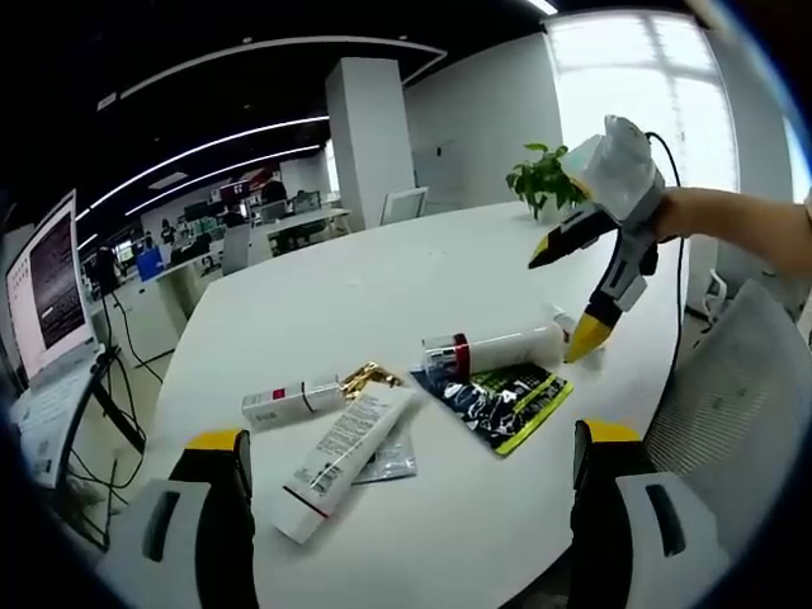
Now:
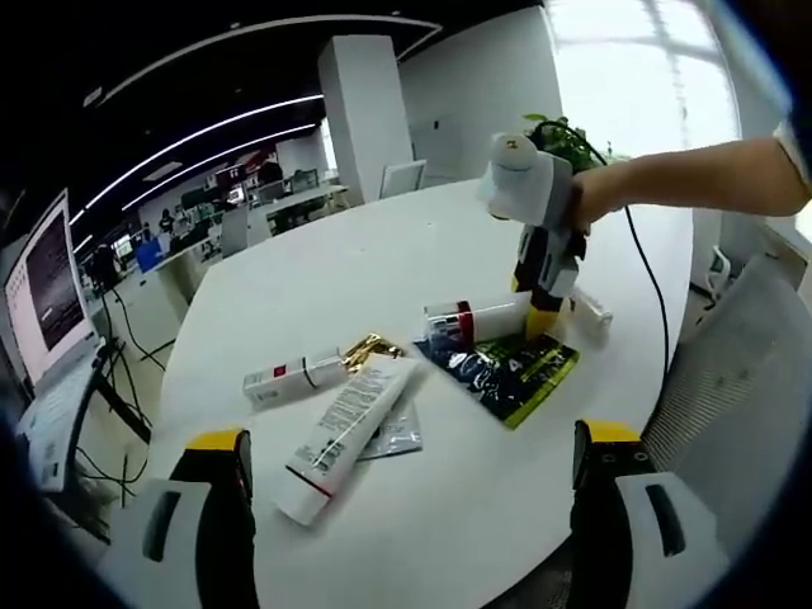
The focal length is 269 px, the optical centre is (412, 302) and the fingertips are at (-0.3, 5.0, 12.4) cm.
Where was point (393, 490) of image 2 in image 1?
[389, 513]
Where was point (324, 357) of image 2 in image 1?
[322, 382]
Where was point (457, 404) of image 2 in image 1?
[451, 432]
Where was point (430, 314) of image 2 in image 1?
[428, 346]
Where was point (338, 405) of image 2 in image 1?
[335, 430]
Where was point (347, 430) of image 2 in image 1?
[343, 455]
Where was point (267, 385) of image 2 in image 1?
[265, 406]
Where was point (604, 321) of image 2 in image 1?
[597, 352]
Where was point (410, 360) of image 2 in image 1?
[406, 390]
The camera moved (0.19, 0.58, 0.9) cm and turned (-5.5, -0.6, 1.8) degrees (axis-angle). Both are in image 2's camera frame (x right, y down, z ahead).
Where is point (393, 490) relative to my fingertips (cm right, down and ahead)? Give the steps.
In image 1: (389, 513)
Lens distortion: too large to triangulate
Depth ≈ 16.6 cm
Right of the camera ≈ -1.4 cm
Down from the camera ≈ 14.1 cm
Offset = (right, down, depth) − fingertips = (-1.4, 14.1, 16.6) − (-0.3, 5.0, 12.4) = (-1.1, 9.1, 4.2) cm
Would the fingertips close on that exact spot? no
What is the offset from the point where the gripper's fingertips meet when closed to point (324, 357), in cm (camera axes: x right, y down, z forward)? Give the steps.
In image 1: (322, 382)
Lens distortion: small
Without the rotation = (322, 382) rotated by (5.5, 0.6, -1.8) degrees = (329, 357)
Disparity in x = 329 − 324 = 5 px, too small to triangulate
Depth ≈ 27.4 cm
Right of the camera ≈ -9.5 cm
Down from the camera ≈ 5.8 cm
Offset = (right, down, depth) − fingertips = (-9.5, 5.8, 27.4) − (-0.3, 5.0, 12.4) = (-9.2, 0.8, 15.0) cm
Would the fingertips close on that exact spot? no
